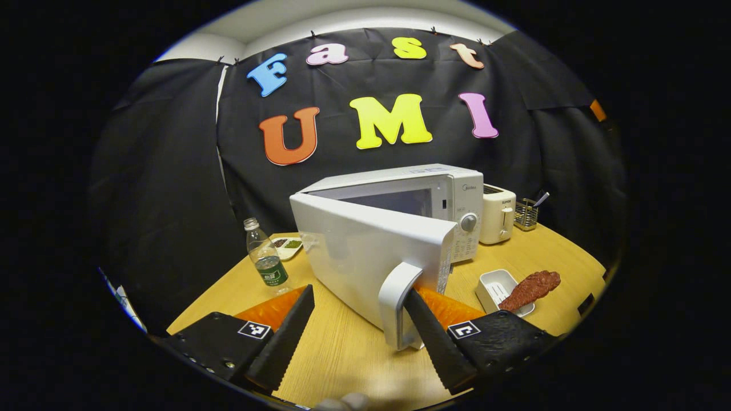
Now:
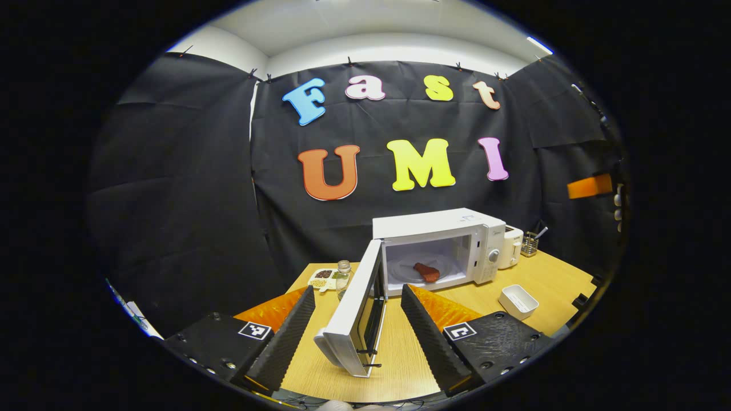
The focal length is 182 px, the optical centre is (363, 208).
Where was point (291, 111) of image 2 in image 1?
[254, 86]
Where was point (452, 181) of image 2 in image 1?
[428, 138]
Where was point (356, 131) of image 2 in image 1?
[317, 94]
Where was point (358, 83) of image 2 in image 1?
[320, 51]
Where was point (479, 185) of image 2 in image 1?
[463, 143]
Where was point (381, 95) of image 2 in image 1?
[344, 58]
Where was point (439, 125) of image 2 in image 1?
[410, 81]
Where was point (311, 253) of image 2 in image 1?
[275, 221]
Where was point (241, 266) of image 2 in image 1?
[210, 240]
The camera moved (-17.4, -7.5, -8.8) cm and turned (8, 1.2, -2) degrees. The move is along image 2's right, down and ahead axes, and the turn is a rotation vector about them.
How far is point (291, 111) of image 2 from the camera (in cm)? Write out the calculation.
Same point in image 1: (254, 86)
Lens distortion: too large to triangulate
Depth by eye ≈ 78.0 cm
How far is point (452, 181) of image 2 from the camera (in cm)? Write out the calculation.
Same point in image 1: (428, 138)
Lens distortion: too large to triangulate
Depth by eye ≈ 84.3 cm
